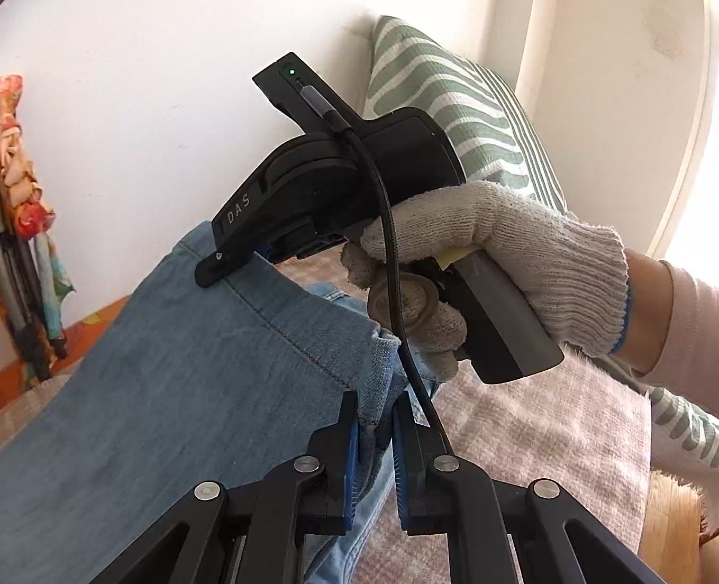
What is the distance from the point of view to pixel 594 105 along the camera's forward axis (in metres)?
0.800

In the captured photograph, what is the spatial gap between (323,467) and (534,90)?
4.217 feet

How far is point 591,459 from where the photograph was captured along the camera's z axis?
0.233 m

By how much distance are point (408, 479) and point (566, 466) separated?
0.872 ft

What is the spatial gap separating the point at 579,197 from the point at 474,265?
1204mm

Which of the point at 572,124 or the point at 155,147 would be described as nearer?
the point at 155,147

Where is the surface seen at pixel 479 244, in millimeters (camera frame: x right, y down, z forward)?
(52, -21, 133)

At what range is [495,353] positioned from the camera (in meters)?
0.144

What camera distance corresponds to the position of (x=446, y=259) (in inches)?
5.41

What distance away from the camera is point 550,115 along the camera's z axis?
0.931 meters

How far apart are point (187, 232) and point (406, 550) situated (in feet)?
1.503

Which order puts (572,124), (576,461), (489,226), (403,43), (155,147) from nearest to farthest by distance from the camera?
(489,226)
(576,461)
(155,147)
(403,43)
(572,124)

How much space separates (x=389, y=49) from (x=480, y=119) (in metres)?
0.196

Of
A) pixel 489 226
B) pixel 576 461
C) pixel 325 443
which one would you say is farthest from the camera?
pixel 576 461

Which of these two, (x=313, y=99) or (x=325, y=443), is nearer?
(x=325, y=443)

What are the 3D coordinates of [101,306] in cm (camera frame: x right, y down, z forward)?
(-34.8, 1.2, 33.4)

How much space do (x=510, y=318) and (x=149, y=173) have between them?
41.6 centimetres

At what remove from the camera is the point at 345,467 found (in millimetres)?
83

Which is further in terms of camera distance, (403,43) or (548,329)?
(403,43)

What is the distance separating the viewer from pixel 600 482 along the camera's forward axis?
21.1cm

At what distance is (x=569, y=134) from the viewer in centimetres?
91.8

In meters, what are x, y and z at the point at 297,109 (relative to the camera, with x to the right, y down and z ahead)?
(-0.035, -0.102, 0.158)

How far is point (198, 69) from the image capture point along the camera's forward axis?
0.981 feet
